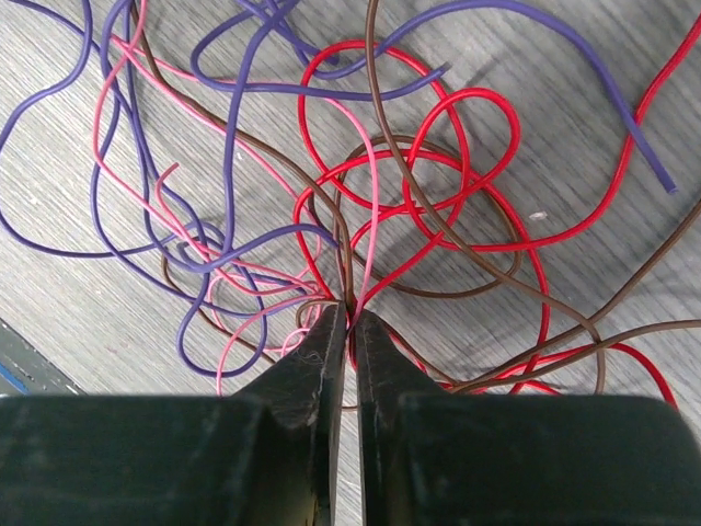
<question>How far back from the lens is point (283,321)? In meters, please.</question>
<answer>0.18 m.</answer>
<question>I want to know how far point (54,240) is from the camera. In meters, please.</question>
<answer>0.22 m.</answer>
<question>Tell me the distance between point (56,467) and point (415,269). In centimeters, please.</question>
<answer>12 cm.</answer>
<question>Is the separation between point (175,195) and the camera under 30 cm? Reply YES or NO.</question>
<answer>YES.</answer>
